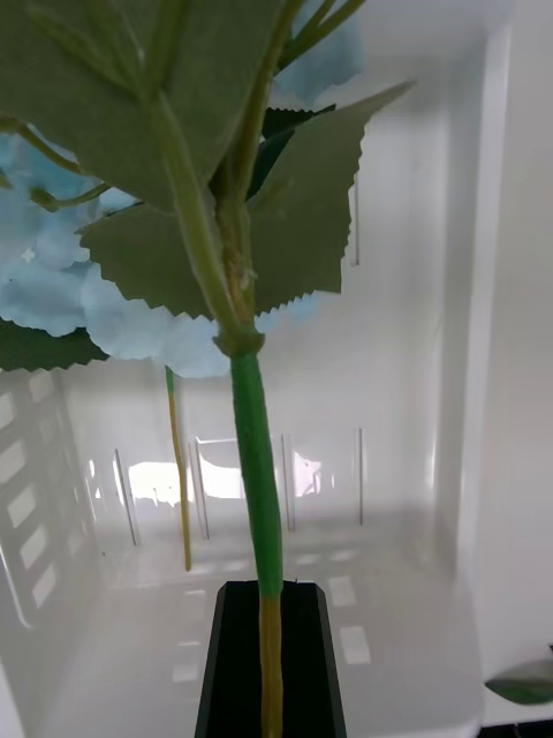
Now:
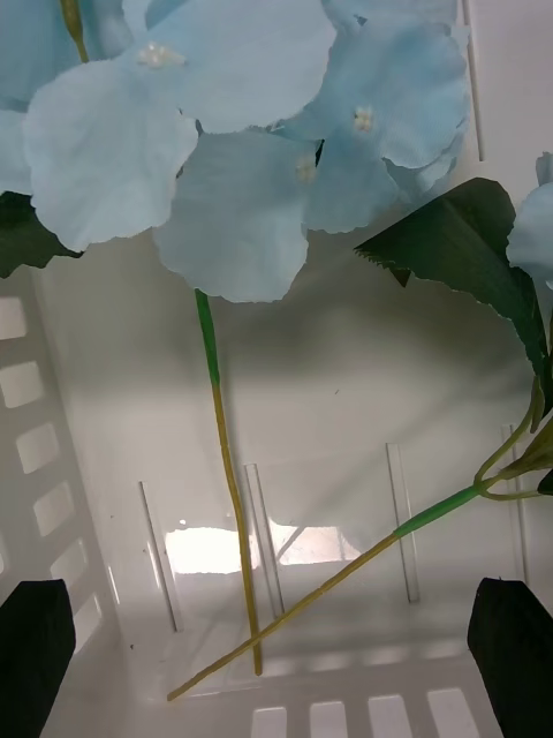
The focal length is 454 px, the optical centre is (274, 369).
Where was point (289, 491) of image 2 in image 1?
[216, 460]
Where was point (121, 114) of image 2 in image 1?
[147, 312]
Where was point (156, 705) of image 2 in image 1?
[118, 589]
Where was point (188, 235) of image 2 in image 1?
[171, 348]
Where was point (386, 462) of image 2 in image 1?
[280, 446]
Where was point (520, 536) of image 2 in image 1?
[358, 494]
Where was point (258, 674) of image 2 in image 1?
[187, 570]
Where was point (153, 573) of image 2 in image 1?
[121, 507]
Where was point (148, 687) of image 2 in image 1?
[113, 579]
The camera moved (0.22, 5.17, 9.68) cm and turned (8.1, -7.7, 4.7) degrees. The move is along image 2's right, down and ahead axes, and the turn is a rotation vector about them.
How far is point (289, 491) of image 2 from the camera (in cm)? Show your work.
Same point in image 1: (216, 460)
Lens distortion: small
Corrected for the turn = (216, 460) rotated by (-8.1, 7.7, -4.7) degrees = (287, 530)
Shift in y = 530 - 491 = 39 px
Pixels from centre = 530 - 369 = 161 px
Depth = (focal length × move down - pixels from centre × move ahead) / shift = (454 × 5.17 - 161 × 9.68) / 39 = (2347.18 - 1558.48) / 39 = 788.7 / 39 = 20.2 cm
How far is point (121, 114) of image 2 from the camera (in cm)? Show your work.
Same point in image 1: (147, 312)
Lens distortion: small
Corrected for the turn = (147, 312) rotated by (-8.1, 7.7, -4.7) degrees = (210, 385)
Shift in y = 385 - 114 = 271 px
Pixels from centre = 385 - 369 = 16 px
Depth = (focal length × move down - pixels from centre × move ahead) / shift = (454 × 5.17 - 16 × 9.68) / 271 = (2347.18 - 154.88) / 271 = 2192.3 / 271 = 8.1 cm
